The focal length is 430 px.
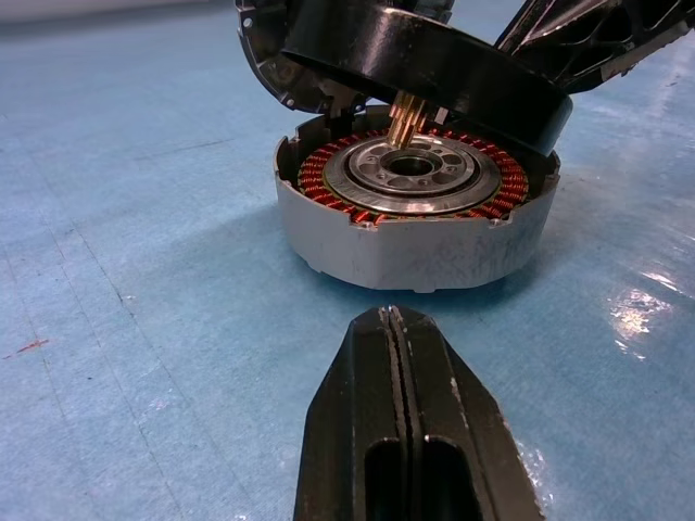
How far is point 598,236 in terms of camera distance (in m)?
0.162

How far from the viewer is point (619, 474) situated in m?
0.095

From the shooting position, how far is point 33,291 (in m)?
0.137

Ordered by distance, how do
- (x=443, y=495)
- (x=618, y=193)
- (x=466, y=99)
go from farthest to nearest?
1. (x=618, y=193)
2. (x=466, y=99)
3. (x=443, y=495)

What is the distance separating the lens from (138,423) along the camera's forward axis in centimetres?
10.5

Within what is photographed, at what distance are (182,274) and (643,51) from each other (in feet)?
0.493

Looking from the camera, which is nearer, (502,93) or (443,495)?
(443,495)

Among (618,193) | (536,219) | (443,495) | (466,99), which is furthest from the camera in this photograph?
(618,193)

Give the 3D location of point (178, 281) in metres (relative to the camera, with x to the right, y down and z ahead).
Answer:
(-0.056, 0.006, 0.141)

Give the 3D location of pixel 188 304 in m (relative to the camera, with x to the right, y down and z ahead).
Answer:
(-0.050, 0.013, 0.133)

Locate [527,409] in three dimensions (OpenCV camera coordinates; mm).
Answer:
(45, 37, 107)

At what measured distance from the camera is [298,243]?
132mm

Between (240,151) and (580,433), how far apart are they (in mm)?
185

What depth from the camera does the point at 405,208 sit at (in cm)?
12.5

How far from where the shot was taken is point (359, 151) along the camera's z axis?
0.493ft

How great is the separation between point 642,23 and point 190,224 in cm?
15.4

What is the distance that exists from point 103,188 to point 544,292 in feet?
0.602

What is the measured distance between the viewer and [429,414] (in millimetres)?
63

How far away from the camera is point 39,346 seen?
0.397 ft

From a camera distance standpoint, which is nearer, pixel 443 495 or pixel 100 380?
pixel 443 495

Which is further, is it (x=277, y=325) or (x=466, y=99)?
(x=277, y=325)

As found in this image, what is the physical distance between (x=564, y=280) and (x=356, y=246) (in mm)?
76

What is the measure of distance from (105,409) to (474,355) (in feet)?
0.321
